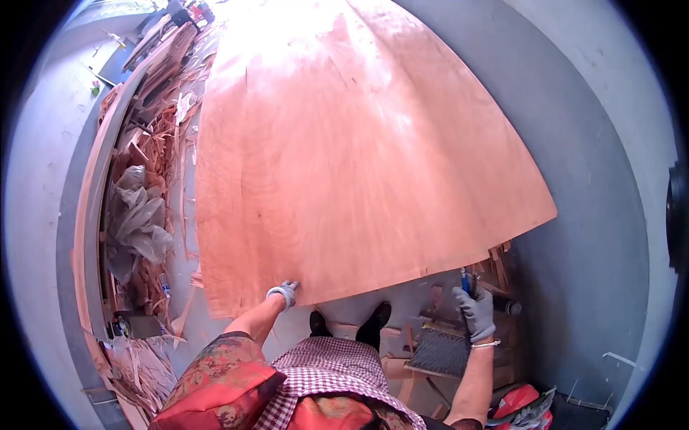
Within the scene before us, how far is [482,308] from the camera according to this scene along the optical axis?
0.345 m

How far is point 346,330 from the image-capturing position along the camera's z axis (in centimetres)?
109.6

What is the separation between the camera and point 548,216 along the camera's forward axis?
544mm

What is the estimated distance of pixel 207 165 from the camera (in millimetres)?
804

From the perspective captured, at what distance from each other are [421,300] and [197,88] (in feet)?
10.392

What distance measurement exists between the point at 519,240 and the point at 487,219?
0.421 metres

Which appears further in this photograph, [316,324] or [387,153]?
[316,324]

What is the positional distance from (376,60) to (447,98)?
313mm

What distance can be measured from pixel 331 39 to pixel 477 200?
959 mm

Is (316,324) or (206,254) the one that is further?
(316,324)

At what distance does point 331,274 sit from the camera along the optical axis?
668mm

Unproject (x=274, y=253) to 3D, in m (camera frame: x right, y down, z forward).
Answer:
(-0.242, 0.122, 0.708)

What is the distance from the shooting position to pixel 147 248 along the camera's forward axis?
4.432ft

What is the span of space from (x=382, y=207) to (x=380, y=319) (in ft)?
2.351

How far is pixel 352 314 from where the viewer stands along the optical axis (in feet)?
3.662

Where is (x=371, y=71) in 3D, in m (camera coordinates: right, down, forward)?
(0.087, -0.518, 0.664)

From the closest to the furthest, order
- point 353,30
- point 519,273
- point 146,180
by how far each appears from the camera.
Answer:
point 353,30
point 519,273
point 146,180

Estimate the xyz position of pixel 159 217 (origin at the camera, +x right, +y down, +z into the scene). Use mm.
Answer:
(-1633, 0, 1423)

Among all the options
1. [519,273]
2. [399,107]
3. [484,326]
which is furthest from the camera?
[519,273]

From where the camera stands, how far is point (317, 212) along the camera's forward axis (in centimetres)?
70.4

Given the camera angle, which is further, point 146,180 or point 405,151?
point 146,180

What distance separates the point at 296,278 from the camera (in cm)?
69.0

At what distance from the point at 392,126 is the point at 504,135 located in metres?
0.476
